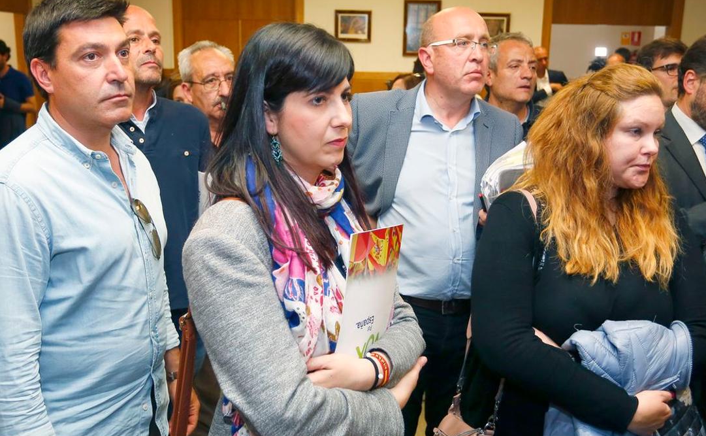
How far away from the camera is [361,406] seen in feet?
3.98

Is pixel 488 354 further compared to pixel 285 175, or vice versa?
pixel 488 354

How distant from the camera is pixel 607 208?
1803mm

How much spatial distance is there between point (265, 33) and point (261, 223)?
377mm

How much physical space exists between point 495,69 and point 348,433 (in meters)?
3.05

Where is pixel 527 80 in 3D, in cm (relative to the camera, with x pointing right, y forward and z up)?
(100, 370, 78)

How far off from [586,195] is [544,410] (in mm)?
584

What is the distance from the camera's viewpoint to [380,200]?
246cm

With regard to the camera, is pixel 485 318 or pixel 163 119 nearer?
pixel 485 318

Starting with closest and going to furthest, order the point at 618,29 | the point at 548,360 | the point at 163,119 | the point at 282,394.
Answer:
the point at 282,394 < the point at 548,360 < the point at 163,119 < the point at 618,29

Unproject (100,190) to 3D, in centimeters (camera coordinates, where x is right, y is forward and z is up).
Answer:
(-59, 152, 6)

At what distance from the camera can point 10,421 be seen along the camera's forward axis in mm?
1302

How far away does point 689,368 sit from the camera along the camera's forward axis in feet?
5.41

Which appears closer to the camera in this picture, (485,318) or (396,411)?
(396,411)

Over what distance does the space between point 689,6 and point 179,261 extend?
9.08m

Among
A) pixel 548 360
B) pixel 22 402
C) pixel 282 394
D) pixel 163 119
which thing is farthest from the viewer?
pixel 163 119

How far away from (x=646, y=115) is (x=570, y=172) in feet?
0.81

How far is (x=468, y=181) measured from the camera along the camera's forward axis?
2468mm

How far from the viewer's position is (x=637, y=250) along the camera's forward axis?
1716 millimetres

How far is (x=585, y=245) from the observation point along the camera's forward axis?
167 centimetres

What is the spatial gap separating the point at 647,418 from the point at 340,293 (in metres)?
0.86

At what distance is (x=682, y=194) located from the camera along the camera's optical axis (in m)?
2.53

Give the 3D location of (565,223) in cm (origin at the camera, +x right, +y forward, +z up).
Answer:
(55, 168, -1)
